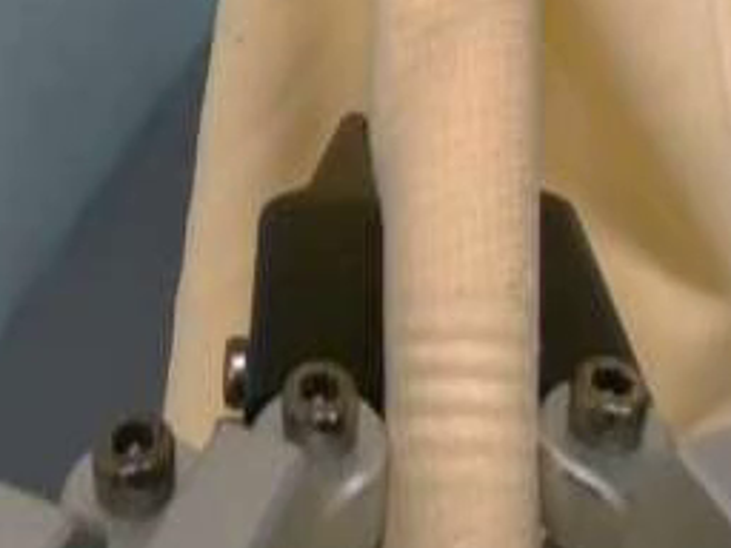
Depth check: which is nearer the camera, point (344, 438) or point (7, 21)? point (344, 438)
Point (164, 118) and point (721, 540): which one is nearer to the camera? point (721, 540)
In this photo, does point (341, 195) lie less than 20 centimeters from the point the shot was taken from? Yep.
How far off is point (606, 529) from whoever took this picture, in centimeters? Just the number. 9.5
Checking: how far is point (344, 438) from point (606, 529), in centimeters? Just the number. 2.7
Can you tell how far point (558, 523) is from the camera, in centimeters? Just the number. 9.9
